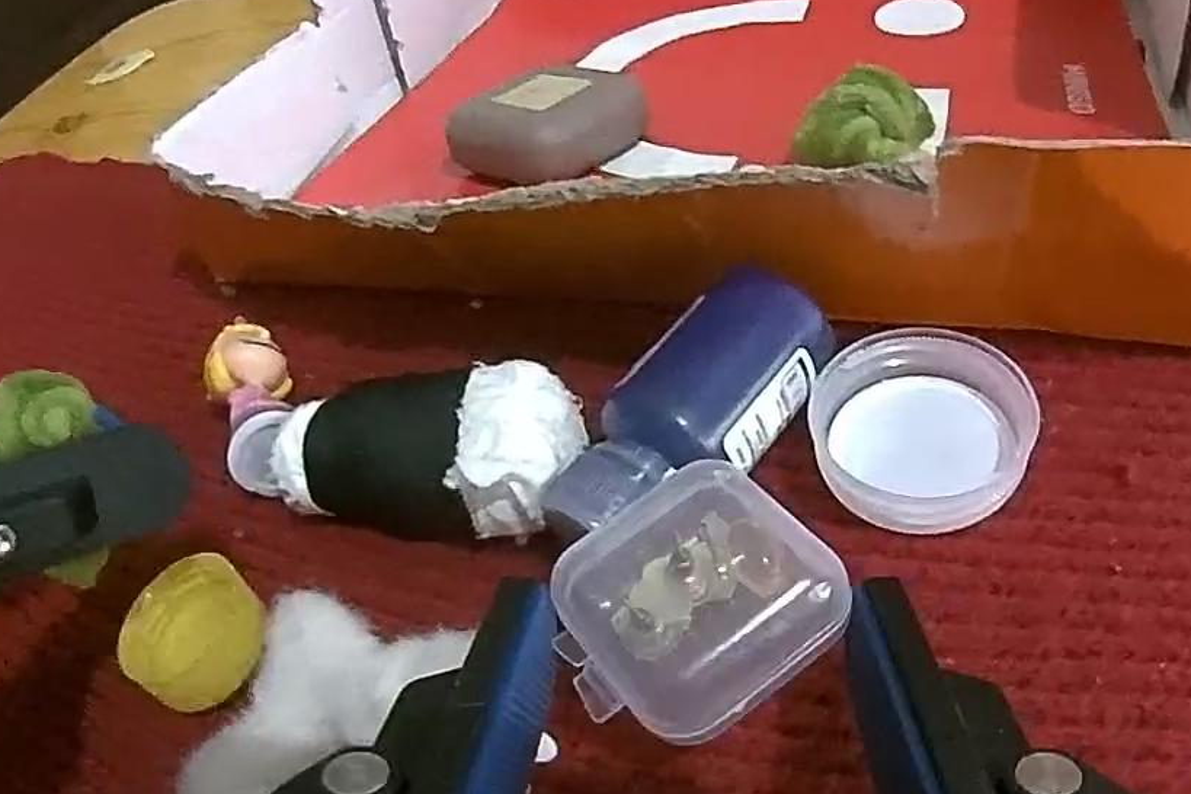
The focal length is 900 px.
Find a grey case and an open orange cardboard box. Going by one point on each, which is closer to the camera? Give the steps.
Grey case: pixel (550, 127), depth ≈ 22.5 cm
Open orange cardboard box: pixel (993, 262), depth ≈ 15.6 cm
Depths: 15.6 < 22.5
Closer to the camera: open orange cardboard box
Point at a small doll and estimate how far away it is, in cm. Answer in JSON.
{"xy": [247, 378], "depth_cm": 18.7}
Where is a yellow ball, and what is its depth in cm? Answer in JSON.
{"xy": [194, 633], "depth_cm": 12.8}
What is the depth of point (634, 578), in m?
0.12
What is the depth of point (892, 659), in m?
0.10
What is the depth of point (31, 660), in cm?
15.1
